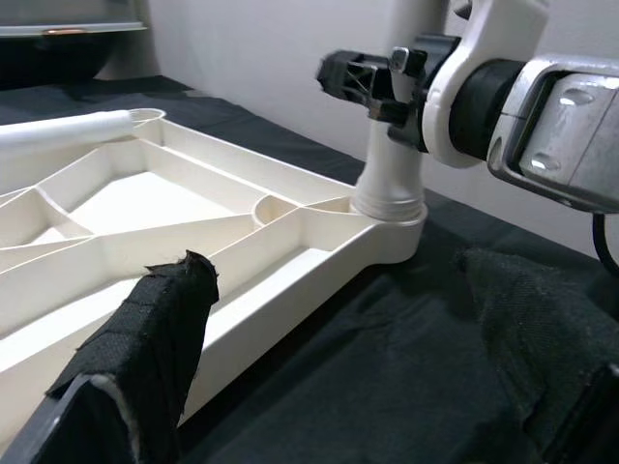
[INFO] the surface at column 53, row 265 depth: 239mm
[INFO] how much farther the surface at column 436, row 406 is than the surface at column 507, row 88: 43mm
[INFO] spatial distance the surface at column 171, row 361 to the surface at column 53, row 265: 211mm
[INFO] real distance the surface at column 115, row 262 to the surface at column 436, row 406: 216mm
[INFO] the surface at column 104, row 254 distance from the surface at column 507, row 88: 248mm
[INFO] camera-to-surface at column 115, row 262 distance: 263mm
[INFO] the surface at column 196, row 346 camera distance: 87mm
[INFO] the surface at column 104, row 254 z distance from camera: 258mm
